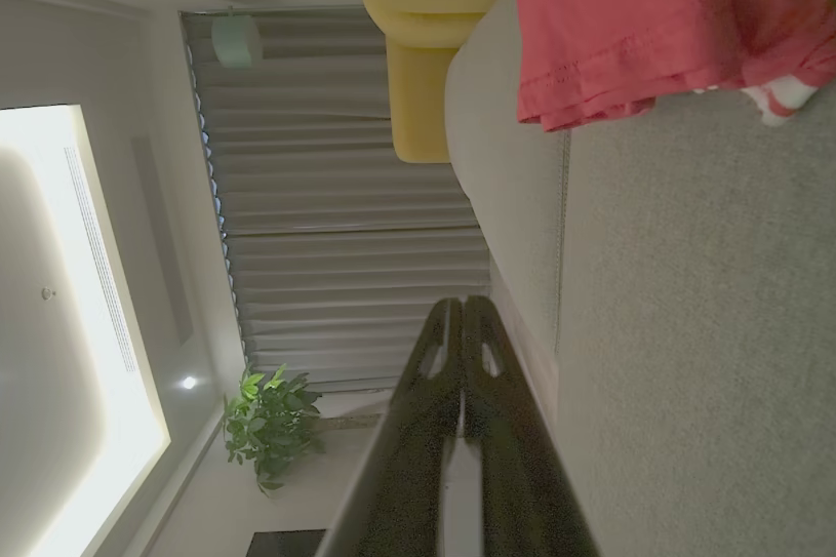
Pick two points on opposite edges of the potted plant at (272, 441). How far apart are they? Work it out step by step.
Physical size ≈ 80.3 cm
Endpoints: (270, 373), (275, 490)
Size in the image = sqrt((275 - 270)^2 + (490 - 373)^2) = 117 px
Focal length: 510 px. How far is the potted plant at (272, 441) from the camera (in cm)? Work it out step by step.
Distance = focal length * physical size / size in the image = 510 * 80.3 / 117 = 350.0 cm
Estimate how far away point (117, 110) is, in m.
3.045
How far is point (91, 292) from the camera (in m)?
2.937
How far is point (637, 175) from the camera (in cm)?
25.1
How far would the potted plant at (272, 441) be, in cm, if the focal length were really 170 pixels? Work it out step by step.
Distance = focal length * physical size / size in the image = 170 * 80.3 / 117 = 116.7 cm
